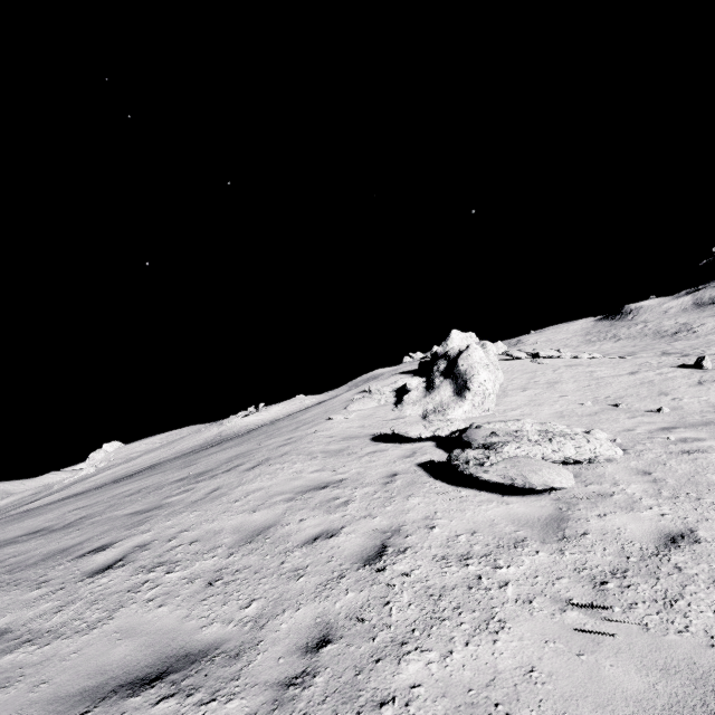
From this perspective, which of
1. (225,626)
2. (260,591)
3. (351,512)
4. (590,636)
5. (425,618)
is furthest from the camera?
(351,512)

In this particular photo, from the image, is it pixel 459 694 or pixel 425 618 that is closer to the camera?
pixel 459 694

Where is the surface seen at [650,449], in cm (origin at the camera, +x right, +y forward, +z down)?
(585, 713, 184)

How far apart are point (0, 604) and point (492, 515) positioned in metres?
6.84

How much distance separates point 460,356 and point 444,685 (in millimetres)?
11309

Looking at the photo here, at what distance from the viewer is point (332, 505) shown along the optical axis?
602 centimetres

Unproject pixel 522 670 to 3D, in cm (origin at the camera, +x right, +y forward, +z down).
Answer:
(113, 245, 214)

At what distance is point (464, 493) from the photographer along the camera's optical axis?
5.71 m

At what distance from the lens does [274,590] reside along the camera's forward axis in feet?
12.8

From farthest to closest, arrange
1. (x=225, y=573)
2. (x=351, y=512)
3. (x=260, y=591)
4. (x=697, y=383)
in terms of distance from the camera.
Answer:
(x=697, y=383) > (x=351, y=512) > (x=225, y=573) > (x=260, y=591)

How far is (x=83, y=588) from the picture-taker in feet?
15.8

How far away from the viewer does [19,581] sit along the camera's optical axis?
552 centimetres

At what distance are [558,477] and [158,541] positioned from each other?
6.24 metres

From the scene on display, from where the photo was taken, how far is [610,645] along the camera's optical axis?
257 centimetres

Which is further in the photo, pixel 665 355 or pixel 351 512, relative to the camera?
pixel 665 355

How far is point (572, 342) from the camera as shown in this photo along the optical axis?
62.2 m

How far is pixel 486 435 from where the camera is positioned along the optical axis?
24.7 ft

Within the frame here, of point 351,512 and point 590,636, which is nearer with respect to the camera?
point 590,636

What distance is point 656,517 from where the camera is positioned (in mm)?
4422

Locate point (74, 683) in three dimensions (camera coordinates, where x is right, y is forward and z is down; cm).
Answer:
(-241, 304, 277)

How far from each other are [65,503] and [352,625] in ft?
49.8

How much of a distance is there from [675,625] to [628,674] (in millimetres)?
734

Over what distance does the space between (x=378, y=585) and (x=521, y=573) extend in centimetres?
144
